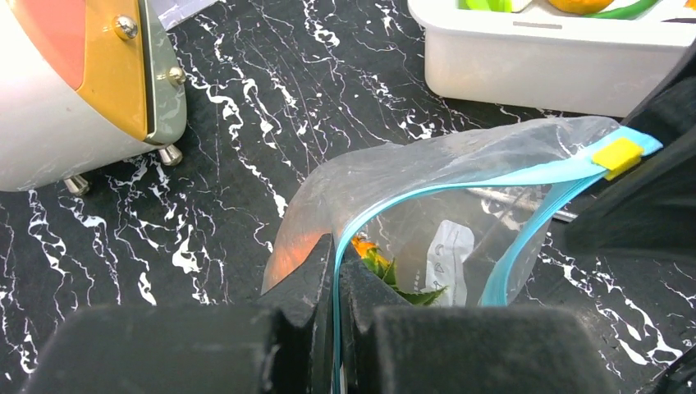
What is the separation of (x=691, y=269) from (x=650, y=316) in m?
0.063

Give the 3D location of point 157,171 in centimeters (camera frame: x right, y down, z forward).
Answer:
(-23.4, -3.7, 44.8)

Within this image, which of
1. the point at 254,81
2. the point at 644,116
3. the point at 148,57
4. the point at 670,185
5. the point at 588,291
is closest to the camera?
the point at 670,185

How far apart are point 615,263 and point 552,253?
5.7cm

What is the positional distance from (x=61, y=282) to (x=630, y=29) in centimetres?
60.9

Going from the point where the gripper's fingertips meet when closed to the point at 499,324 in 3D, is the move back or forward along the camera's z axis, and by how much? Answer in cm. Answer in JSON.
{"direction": "back", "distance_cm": 11.6}

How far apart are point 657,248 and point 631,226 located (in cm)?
1.2

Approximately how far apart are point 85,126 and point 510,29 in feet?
1.204

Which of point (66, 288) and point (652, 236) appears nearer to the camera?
point (652, 236)

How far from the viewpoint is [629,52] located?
289mm

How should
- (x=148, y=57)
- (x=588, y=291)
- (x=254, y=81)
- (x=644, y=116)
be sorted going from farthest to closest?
(x=254, y=81), (x=148, y=57), (x=588, y=291), (x=644, y=116)

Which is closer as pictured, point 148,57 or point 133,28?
point 133,28

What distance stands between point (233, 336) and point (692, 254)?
0.167 m

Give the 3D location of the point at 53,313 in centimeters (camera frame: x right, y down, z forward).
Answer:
(-32.6, 12.9, 39.7)

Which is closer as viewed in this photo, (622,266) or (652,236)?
(652,236)

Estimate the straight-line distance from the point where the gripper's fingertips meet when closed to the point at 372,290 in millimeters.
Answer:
59

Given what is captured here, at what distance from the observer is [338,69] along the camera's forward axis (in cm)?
47.0

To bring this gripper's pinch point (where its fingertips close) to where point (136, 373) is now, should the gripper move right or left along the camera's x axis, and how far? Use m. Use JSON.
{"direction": "left", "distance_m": 0.016}

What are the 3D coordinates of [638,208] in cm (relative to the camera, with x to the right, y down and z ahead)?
(10.9, 0.3, 12.9)

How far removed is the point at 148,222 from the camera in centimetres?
42.3

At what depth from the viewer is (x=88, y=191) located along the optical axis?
44.9cm

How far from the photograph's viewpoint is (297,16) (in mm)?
514

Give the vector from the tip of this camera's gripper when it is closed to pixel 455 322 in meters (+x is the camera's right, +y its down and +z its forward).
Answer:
(0.013, -0.007, -0.114)

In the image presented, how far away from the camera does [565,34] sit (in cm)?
27.4

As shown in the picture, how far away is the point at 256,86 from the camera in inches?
18.79

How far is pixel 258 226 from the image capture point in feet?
1.327

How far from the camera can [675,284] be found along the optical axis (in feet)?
1.085
